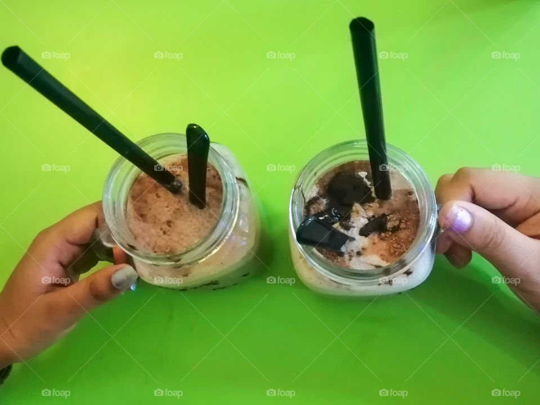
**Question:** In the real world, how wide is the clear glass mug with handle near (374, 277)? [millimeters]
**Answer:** Around 83 mm.

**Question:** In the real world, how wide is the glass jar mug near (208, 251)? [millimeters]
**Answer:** Around 88 mm.

